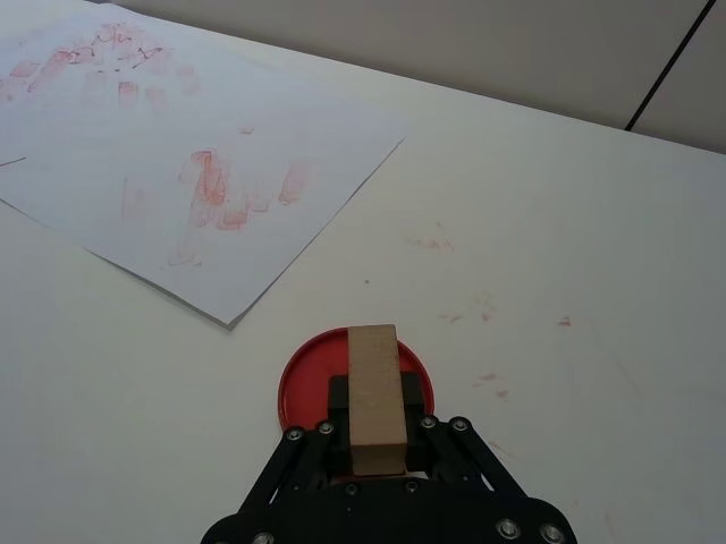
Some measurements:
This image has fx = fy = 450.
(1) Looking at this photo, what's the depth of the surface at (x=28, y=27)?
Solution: Depth: 328 millimeters.
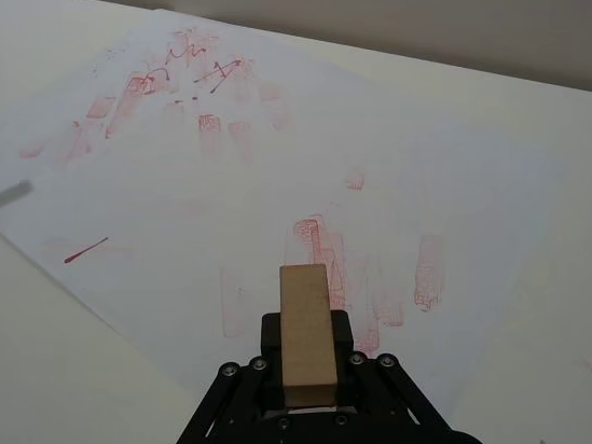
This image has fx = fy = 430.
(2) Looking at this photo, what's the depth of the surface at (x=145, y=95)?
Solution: Depth: 250 millimeters.
